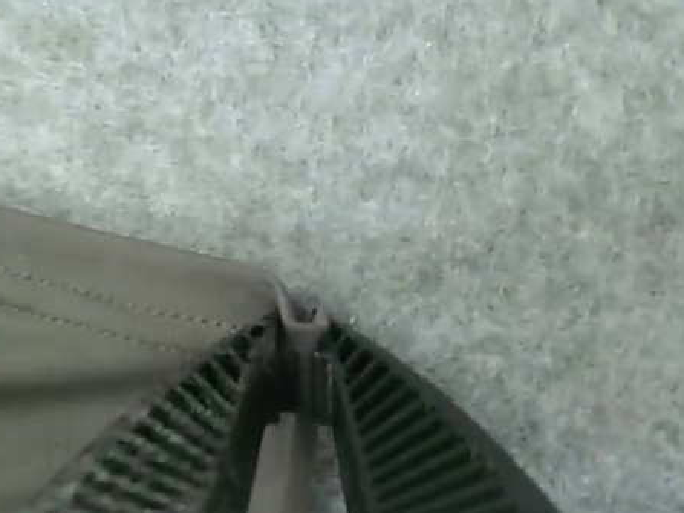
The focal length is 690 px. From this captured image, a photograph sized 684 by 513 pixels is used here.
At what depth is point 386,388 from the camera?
0.110 meters

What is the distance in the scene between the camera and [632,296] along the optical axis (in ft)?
0.420

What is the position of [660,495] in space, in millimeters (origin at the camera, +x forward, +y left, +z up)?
(131, -59, -44)

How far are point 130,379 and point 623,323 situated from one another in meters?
0.093

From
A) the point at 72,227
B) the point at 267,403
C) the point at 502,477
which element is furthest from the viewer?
the point at 72,227

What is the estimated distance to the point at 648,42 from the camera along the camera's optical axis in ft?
0.407

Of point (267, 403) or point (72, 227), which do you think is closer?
point (267, 403)

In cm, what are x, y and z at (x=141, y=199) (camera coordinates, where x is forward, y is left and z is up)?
(13.7, 4.0, 1.1)

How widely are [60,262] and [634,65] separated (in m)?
0.113

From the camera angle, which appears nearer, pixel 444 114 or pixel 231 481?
pixel 231 481

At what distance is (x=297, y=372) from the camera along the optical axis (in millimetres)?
126

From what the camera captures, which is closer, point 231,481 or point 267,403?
point 231,481

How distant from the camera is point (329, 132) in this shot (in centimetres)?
13.2

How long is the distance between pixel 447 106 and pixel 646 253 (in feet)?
0.148

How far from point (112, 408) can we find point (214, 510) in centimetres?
5.4

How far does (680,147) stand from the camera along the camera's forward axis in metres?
0.125

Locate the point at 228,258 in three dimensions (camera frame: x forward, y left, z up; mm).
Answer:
(136, 22, 0)

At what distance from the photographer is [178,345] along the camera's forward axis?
13.4cm

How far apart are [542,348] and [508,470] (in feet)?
0.146

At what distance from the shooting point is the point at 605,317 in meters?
0.129

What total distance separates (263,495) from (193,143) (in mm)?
69

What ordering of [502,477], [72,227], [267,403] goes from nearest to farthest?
[502,477], [267,403], [72,227]

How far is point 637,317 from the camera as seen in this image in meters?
0.128
